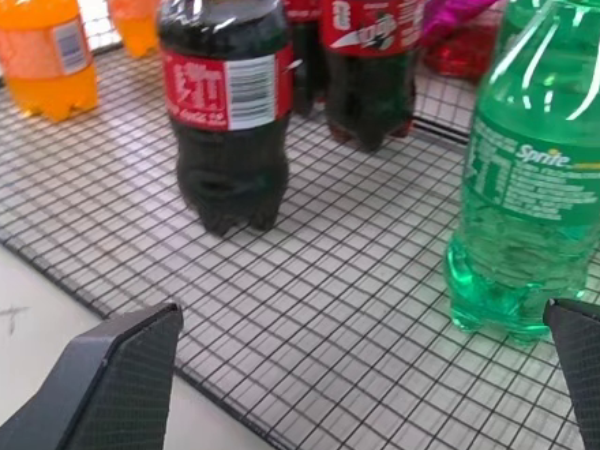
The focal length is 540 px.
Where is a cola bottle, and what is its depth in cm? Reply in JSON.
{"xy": [221, 23], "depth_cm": 23.1}
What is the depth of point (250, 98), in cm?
24.9
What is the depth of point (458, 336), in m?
0.25
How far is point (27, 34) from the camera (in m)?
0.35
